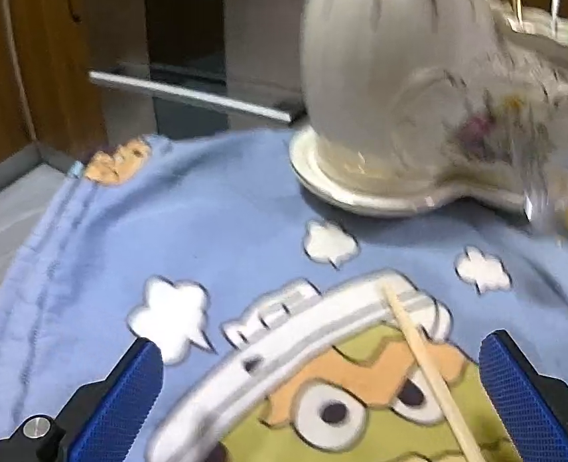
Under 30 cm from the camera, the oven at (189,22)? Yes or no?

no

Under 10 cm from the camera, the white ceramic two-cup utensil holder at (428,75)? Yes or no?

no

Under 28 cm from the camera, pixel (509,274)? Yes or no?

yes

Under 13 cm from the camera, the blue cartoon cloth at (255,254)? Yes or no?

no

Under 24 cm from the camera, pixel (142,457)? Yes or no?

yes

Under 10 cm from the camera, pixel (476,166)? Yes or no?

no

